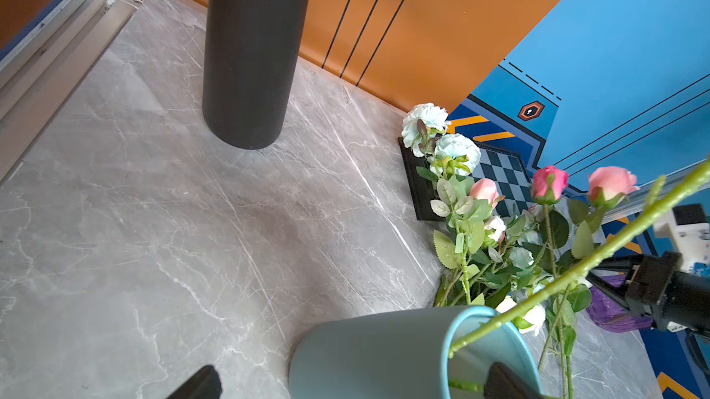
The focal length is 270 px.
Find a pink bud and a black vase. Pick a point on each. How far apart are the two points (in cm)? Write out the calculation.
Pink bud: pixel (484, 189), depth ≈ 43.1 cm
Black vase: pixel (255, 12), depth ≈ 22.9 cm
Difference across the image ≈ 30.8 cm
Depth difference = 43.1 − 22.9 = 20.2 cm
Total distance = √(difference across the image² + depth difference²) = √(30.8² + 20.2²) = 36.8 cm
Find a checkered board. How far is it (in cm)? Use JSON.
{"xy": [500, 167], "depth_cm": 56.7}
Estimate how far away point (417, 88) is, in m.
0.541
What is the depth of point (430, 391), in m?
0.129
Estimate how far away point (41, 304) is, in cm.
22.7
